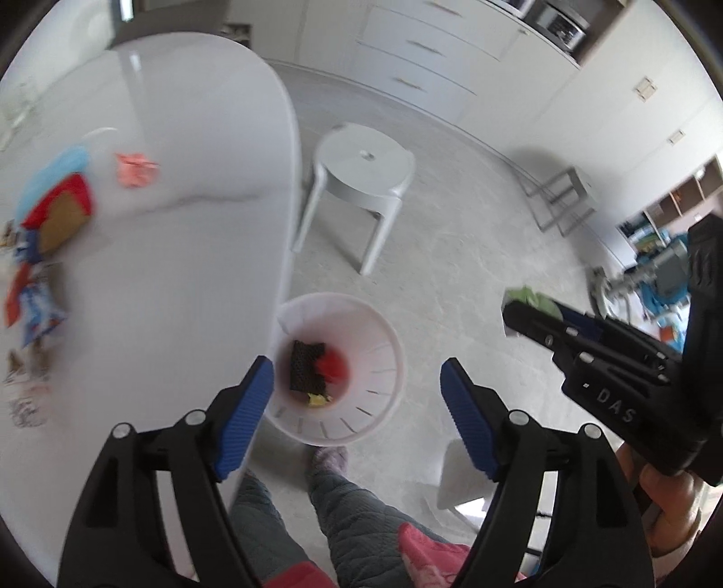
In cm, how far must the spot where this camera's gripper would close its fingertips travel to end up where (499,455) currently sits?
8.0

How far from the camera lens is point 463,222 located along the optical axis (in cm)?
130.8

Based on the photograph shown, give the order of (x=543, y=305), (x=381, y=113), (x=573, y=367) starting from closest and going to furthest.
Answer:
(x=573, y=367) < (x=543, y=305) < (x=381, y=113)

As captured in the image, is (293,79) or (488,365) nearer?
(488,365)

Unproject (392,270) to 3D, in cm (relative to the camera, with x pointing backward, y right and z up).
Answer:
(-111.5, 14.6, 10.0)

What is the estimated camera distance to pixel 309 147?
122.9cm

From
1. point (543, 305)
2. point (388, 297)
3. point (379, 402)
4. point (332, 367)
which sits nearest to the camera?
point (543, 305)

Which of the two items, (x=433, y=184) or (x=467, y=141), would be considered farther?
(x=467, y=141)

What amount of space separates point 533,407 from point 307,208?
4.375ft

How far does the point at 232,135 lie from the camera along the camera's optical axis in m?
0.26

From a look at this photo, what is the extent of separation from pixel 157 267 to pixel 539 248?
1811mm

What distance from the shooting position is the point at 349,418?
49.1cm

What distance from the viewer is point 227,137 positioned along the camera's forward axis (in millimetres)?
253

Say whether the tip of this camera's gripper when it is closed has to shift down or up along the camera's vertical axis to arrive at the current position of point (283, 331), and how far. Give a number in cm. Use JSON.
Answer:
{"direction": "down", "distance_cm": 3.4}

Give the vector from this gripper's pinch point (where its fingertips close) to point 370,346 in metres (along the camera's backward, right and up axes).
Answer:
(-0.419, 0.027, -0.068)

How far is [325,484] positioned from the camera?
65.3 cm

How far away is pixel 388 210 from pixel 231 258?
593mm

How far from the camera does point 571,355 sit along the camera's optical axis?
9.5 cm

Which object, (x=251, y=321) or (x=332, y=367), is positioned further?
(x=332, y=367)

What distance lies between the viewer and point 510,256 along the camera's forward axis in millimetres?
1327

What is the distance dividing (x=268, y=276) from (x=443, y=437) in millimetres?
1013

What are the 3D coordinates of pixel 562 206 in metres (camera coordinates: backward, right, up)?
(-1.645, 1.603, 0.691)

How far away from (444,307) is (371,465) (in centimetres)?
68.8

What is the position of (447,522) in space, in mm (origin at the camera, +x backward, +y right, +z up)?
(-833, 381, -959)

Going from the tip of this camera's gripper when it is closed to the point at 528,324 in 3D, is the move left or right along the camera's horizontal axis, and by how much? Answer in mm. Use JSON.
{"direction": "right", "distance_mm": 93}

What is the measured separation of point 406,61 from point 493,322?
1.58 meters

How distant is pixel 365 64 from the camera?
52.32 inches
